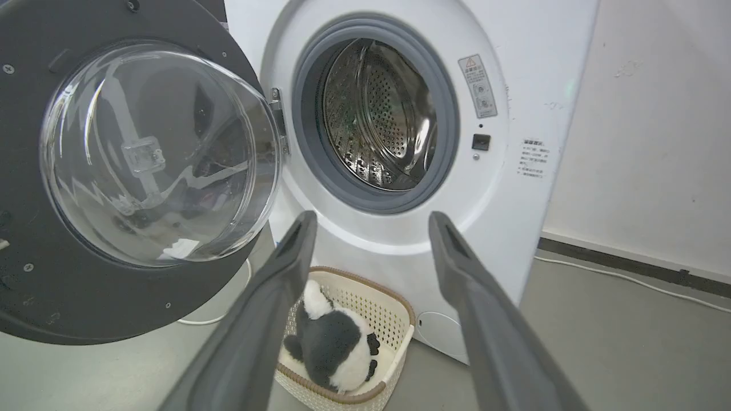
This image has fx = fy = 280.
I'm trying to figure out if the spot at pixel (515, 241) or the spot at pixel (585, 251) is closer to the camera. Which?
(a) the spot at pixel (585, 251)
(b) the spot at pixel (515, 241)
Answer:
b
Of the spot at pixel (399, 352) and the spot at pixel (272, 294), which has the smaller depth?
(a) the spot at pixel (399, 352)
(b) the spot at pixel (272, 294)
Answer:
b
Tell me how far it is between the spot at pixel (585, 251) and the spot at pixel (399, 352).
(a) 47 inches
(b) 77 inches
(c) 18 inches
(d) 29 inches
Answer:
d
Is the spot at pixel (318, 273) in excess of 10 inches from the lens?
(a) No
(b) Yes
Answer:
b
